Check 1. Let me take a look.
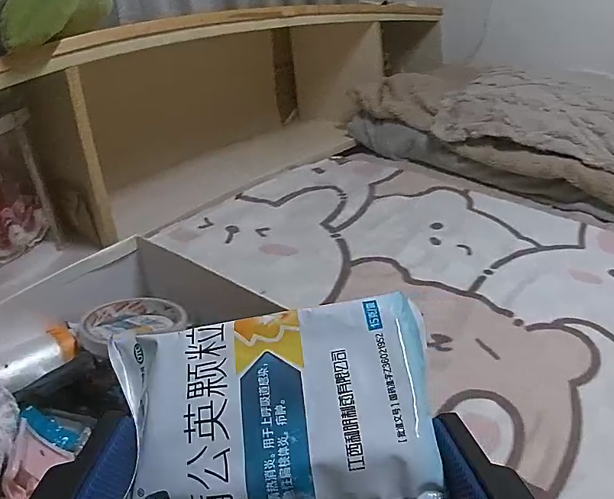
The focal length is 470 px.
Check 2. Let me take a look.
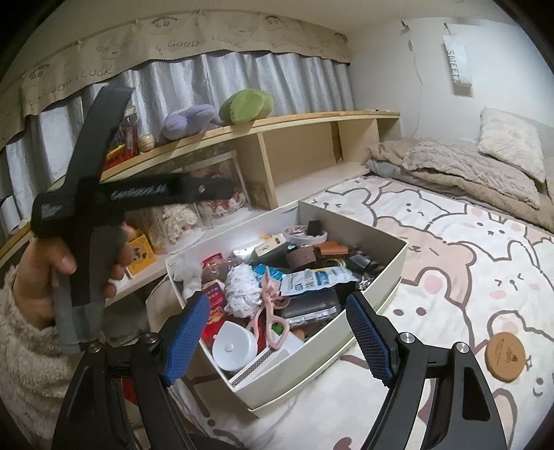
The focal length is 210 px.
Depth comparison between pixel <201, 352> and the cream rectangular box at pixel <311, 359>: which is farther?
Pixel <201, 352>.
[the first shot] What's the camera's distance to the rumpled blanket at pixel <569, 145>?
Approx. 70.7 cm.
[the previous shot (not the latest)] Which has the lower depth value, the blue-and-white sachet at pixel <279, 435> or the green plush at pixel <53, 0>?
The blue-and-white sachet.
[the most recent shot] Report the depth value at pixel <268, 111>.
Approx. 54.6 cm.
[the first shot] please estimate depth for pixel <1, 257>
Approx. 54.0 cm.
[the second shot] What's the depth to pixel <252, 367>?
Approx. 17.8 cm.
